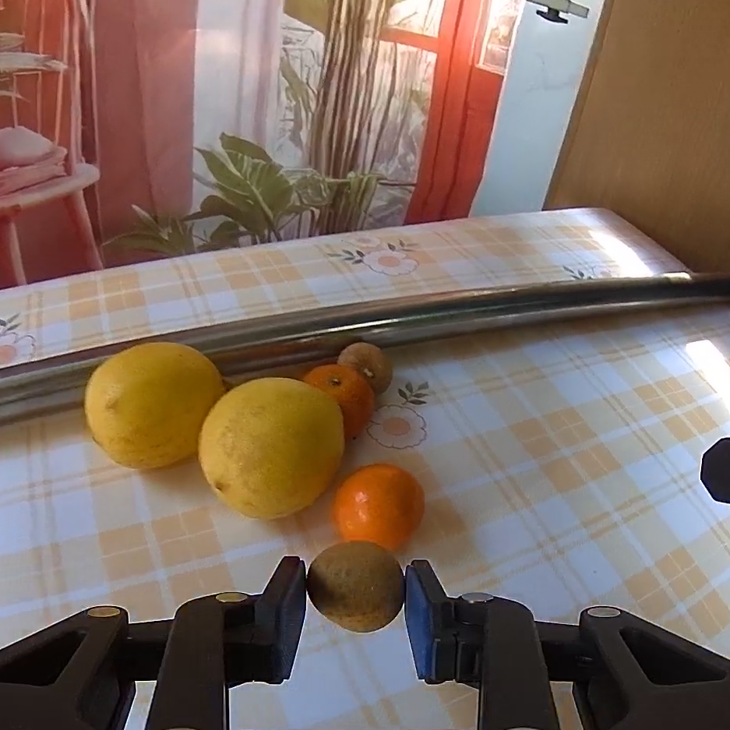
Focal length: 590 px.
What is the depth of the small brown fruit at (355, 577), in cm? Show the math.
Physical size ≈ 2.2 cm
Edges: (355, 541), (355, 631)
Apparent size = 631 − 541 = 90 px
Depth = focal length × physical size / apparent size = 590 × 2.2 / 90 = 14.4 cm
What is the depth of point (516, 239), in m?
0.47
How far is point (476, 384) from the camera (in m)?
0.33
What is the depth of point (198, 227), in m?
0.68
